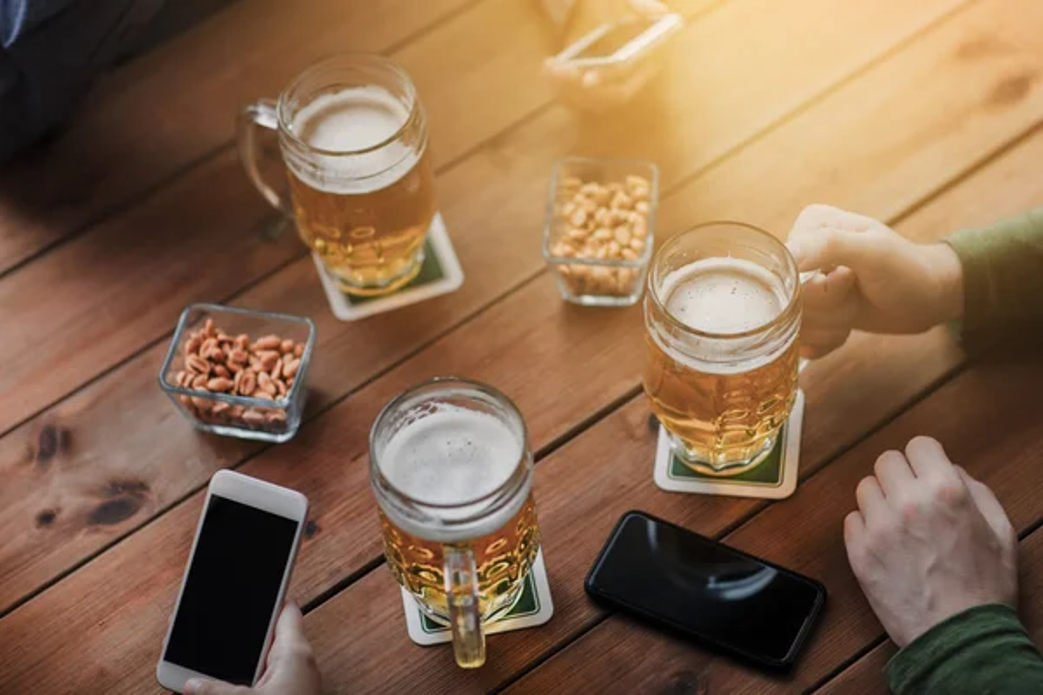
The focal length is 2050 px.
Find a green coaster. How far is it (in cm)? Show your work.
Position in the image: (510, 621)
Edges: (409, 629), (550, 596)
Size in pixels = sqrt((550 - 409)**2 + (629 - 596)**2) = 145 px
Real size ~ 9.1 cm
Depth = focal length * real size / size in pixels = 2050 * 9.1 / 145 = 128.7 cm
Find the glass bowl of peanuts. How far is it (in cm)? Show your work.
Position in the image: (239, 370)
Edges: (167, 351), (305, 390)
Size in pixels = sqrt((305 - 167)**2 + (390 - 351)**2) = 143 px
Real size ~ 9.5 cm
Depth = focal length * real size / size in pixels = 2050 * 9.5 / 143 = 136.2 cm
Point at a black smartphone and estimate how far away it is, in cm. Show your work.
Position in the image: (706, 589)
Edges: (602, 551), (810, 628)
Size in pixels = sqrt((810 - 602)**2 + (628 - 551)**2) = 222 px
Real size ~ 13.9 cm
Depth = focal length * real size / size in pixels = 2050 * 13.9 / 222 = 128.4 cm
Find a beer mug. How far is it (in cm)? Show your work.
Position in the image: (454, 504)
Edges: (440, 379), (478, 664)
Size in pixels = sqrt((478 - 440)**2 + (664 - 379)**2) = 288 px
Real size ~ 16.9 cm
Depth = focal length * real size / size in pixels = 2050 * 16.9 / 288 = 120.3 cm
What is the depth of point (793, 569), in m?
1.296
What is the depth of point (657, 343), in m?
1.232
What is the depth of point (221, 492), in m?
1.252
